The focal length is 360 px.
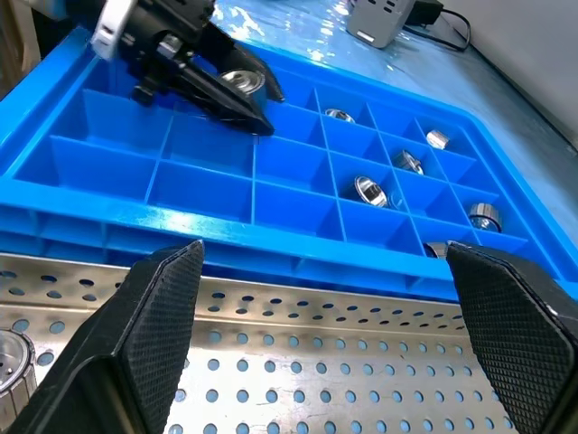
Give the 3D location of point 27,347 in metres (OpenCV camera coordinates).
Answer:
(-0.103, 0.052, 0.140)

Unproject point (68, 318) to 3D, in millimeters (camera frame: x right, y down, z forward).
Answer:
(-98, 46, 160)

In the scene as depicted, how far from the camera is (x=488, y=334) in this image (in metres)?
0.080

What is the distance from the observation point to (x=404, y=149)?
12.56 inches

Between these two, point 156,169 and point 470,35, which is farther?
point 470,35

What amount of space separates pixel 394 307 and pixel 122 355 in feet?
0.530

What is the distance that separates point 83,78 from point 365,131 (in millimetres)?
219

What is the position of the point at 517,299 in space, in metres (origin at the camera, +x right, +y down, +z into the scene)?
(0.046, 0.016, 0.070)

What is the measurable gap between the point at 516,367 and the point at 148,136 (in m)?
0.239

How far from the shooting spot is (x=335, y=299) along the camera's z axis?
17.9 centimetres

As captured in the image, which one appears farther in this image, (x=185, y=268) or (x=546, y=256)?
(x=546, y=256)

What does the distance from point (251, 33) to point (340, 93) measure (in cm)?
20.7

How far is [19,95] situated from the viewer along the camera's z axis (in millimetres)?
184

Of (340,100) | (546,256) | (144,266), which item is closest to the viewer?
(144,266)

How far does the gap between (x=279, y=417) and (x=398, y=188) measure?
17.7 centimetres

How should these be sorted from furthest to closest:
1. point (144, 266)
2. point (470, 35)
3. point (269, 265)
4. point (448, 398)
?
point (470, 35) → point (448, 398) → point (269, 265) → point (144, 266)

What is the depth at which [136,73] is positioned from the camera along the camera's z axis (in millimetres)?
219

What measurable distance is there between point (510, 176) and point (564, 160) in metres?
0.341

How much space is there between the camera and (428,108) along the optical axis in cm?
36.1

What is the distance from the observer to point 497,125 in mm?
559

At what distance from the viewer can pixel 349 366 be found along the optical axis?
0.196 metres

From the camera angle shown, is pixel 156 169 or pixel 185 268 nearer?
pixel 185 268

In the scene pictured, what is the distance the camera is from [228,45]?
0.860 ft
